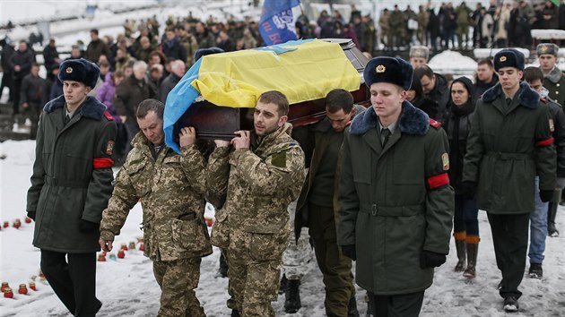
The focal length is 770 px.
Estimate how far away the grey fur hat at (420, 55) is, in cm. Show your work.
Edges: (416, 45), (416, 68)
Real span ≈ 29.3 cm
Span in the image = 68 − 45 = 23 px
Depth = focal length × real span / span in the image = 770 × 29.3 / 23 = 980.9 cm
